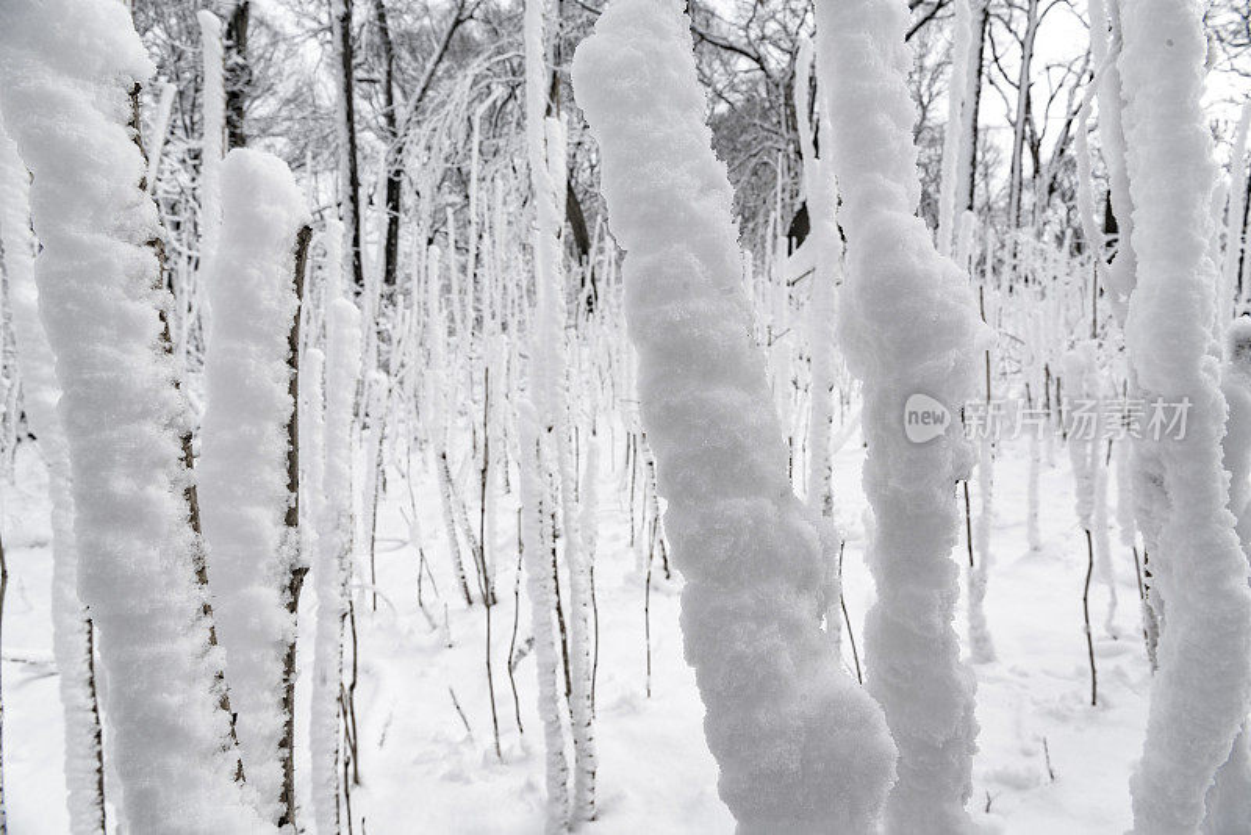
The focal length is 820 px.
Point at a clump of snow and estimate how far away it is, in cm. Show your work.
Pixel: (250, 449)
Edges: (246, 149), (265, 815)
Size in pixels = sqrt((265 - 246)**2 + (815 - 149)**2) = 666 px
Real size ~ 67.1 cm
Depth = focal length * real size / size in pixels = 820 * 67.1 / 666 = 82.6 cm
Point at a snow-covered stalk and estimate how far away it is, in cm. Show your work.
Pixel: (823, 330)
Edges: (809, 44), (837, 649)
Size in pixels = sqrt((837 - 809)**2 + (649 - 44)**2) = 606 px
Real size ~ 92.0 cm
Depth = focal length * real size / size in pixels = 820 * 92.0 / 606 = 124.5 cm
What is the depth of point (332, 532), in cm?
112.3
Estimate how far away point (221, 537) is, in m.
0.82
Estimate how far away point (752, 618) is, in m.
0.71
